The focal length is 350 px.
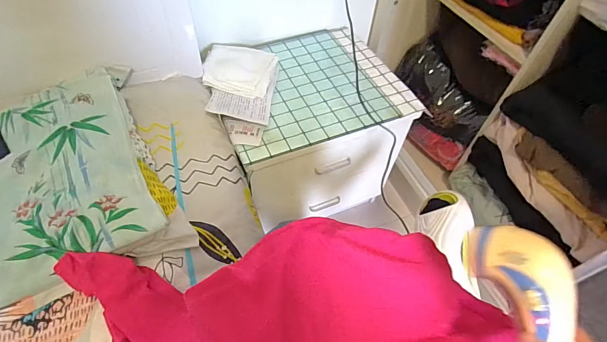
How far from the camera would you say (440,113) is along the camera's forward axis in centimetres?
114.9

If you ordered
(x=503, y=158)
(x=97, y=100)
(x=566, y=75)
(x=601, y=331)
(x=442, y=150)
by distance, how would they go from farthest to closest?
1. (x=442, y=150)
2. (x=503, y=158)
3. (x=566, y=75)
4. (x=601, y=331)
5. (x=97, y=100)

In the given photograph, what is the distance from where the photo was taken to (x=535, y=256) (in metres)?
0.350

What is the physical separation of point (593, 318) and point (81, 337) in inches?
37.94

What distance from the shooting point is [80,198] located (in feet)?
1.806

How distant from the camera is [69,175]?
0.572m

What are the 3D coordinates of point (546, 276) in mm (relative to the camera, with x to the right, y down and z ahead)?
(226, 99, 344)

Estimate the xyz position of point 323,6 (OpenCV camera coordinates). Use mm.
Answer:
(54, -475, 1014)

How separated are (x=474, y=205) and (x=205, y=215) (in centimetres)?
82.7

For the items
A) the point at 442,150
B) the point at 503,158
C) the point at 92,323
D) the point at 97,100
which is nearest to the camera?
the point at 92,323

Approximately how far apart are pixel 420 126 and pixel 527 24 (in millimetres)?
419

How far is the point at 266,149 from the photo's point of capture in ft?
2.528

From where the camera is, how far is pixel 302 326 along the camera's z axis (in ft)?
1.066

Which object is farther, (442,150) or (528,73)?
(442,150)

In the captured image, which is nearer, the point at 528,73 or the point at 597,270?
the point at 597,270

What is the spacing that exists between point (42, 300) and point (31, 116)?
1.141 ft

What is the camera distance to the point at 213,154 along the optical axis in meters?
0.748

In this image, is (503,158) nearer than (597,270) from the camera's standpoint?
No

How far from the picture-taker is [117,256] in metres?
0.544

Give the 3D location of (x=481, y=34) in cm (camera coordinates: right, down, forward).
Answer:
(47.5, -36.7, 97.8)

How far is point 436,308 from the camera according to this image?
45.3 cm

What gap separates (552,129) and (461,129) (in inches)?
11.37

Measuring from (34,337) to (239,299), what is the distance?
16.79 inches
